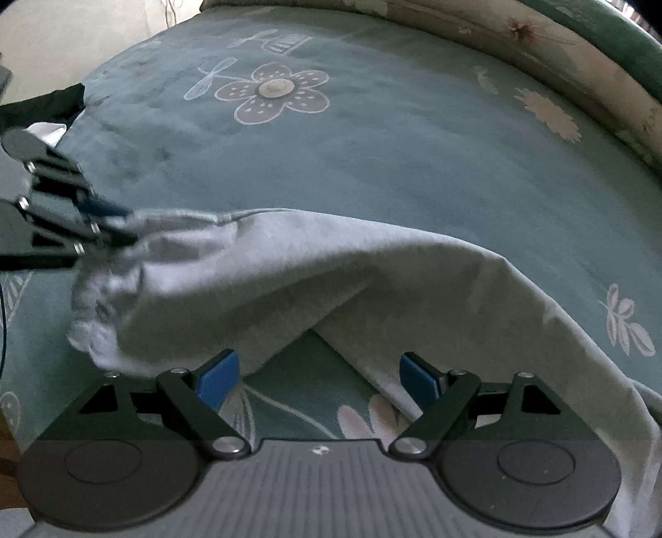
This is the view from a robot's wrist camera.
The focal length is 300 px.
> need distance the gathered cuff at 108,306 to pixel 226,432
The distance is about 5.9 inches.
> how far away is the gathered cuff at 108,306 from the camera in this shot
Looks like 6.2 inches.
> Pixel 226,432: more than 5 inches from the lens or not?
No
> From where this photo was taken, how far away is pixel 485,97?
Looks like 13.1 inches.
> Pixel 461,213 and pixel 355,284: which of them is farther from the lens?
Looks like pixel 461,213.
